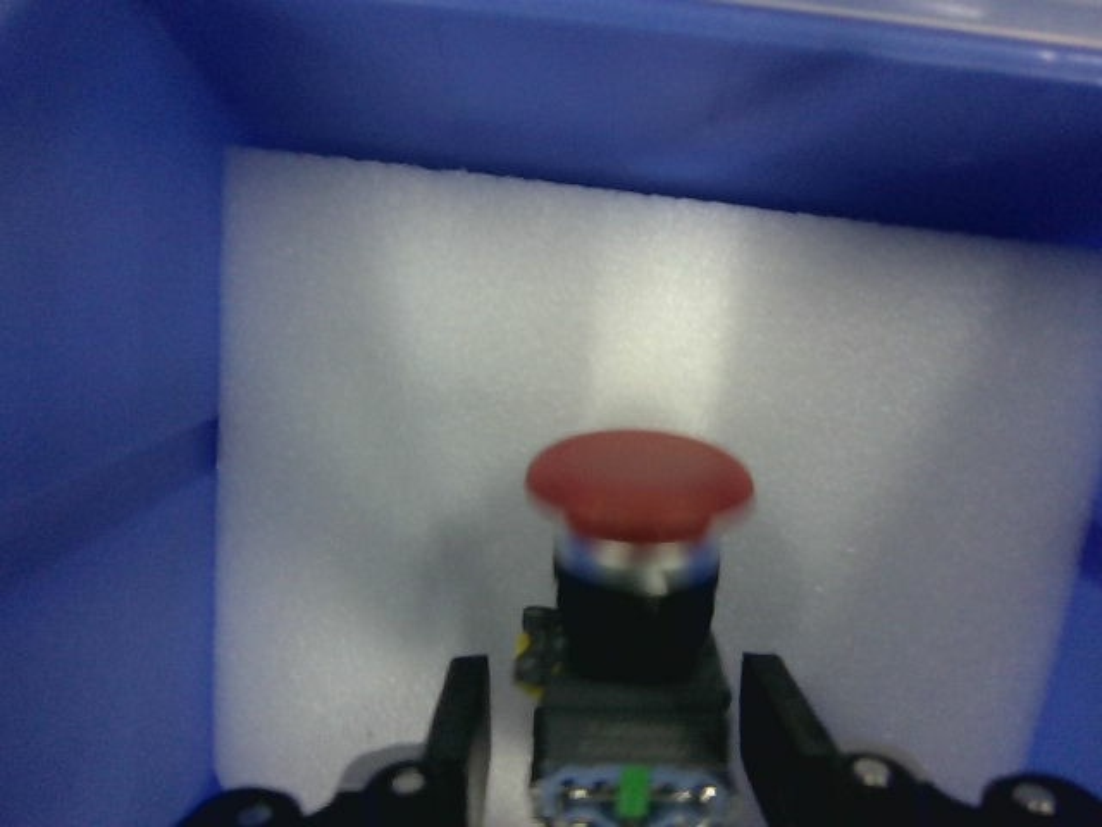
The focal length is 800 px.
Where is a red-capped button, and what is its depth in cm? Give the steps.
Pixel: (632, 486)
Opposite edges: (527, 486), (753, 486)
Size in pixels = 753 - 527 = 226 px
Physical size ≈ 4.4 cm
Distance = focal length × physical size / size in pixels = 800 × 4.4 / 226 = 15.6 cm
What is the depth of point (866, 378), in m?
0.16
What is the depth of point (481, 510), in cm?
16.5
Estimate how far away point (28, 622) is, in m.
0.11
